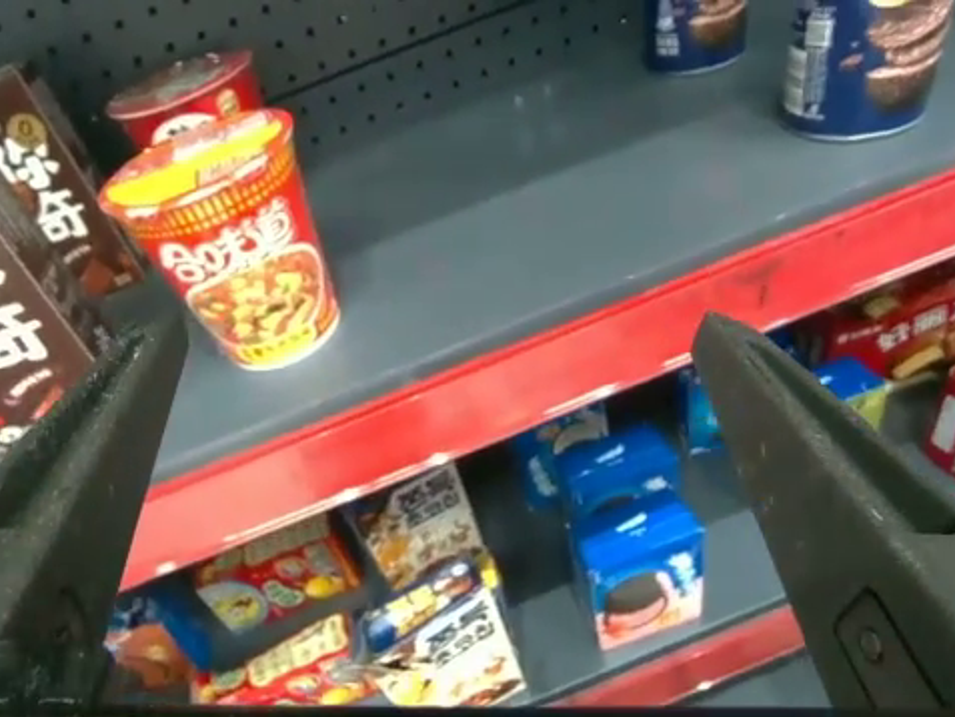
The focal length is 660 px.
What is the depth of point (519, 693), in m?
0.57
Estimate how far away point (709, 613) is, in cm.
56.8
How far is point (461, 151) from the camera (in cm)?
46.6
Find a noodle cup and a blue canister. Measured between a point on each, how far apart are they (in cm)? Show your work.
Noodle cup: at (203, 197), depth: about 26.0 cm
Blue canister: at (865, 43), depth: about 31.8 cm
Difference across the image: about 31.7 cm
Depth difference = 31.8 - 26.0 = 5.8 cm
Straight-line distance = sqrt(difference across the image^2 + depth difference^2) = sqrt(31.7^2 + 5.8^2) = 32.2 cm
